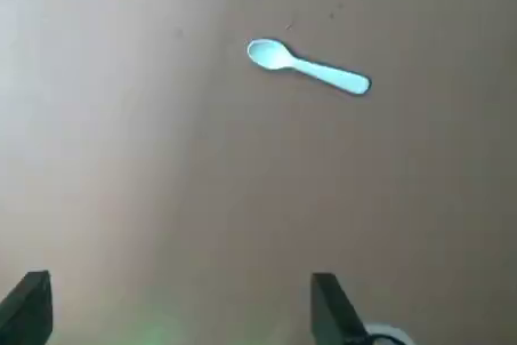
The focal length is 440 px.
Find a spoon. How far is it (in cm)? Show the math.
Pixel: (308, 67)
Endpoints: (246, 46), (370, 87)
Apparent size = √((370 − 246)² + (87 − 46)²) = 131 px
True size ≈ 16.1 cm
Depth = focal length × true size ÷ apparent size = 440 × 16.1 ÷ 131 = 54.1 cm
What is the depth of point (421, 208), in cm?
59.6
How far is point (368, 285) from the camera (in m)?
0.639
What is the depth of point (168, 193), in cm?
60.1
